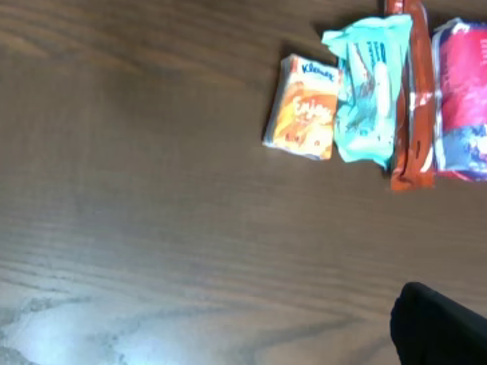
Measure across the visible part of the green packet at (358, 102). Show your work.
Real size ~ 11.4 cm
Endpoints: (352, 161), (368, 19)
Size in pixels = sqrt((368 - 352)**2 + (161 - 19)**2) = 143 px
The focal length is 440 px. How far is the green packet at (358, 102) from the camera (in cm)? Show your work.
Distance = focal length * real size / size in pixels = 440 * 11.4 / 143 = 35.1 cm
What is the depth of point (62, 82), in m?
0.343
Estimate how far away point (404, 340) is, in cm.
9.1
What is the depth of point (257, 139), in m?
0.362
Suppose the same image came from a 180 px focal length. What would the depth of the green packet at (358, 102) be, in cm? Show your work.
Distance = focal length * real size / size in pixels = 180 * 11.4 / 143 = 14.3 cm
